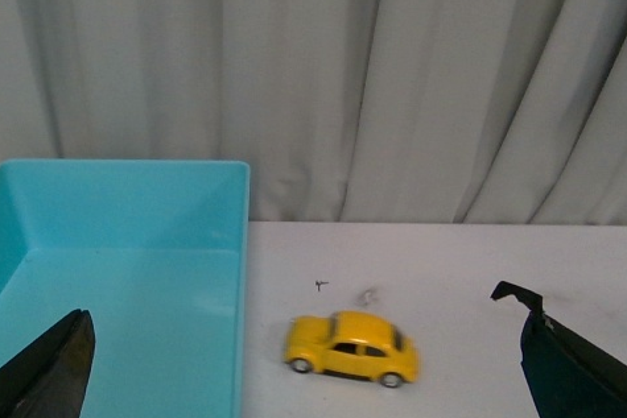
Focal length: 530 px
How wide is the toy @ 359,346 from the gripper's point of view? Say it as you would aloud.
five centimetres

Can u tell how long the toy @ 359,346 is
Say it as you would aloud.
ten centimetres

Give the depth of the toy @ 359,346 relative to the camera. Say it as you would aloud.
forty-one centimetres

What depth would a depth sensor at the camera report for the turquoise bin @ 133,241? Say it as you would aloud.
fifty-five centimetres

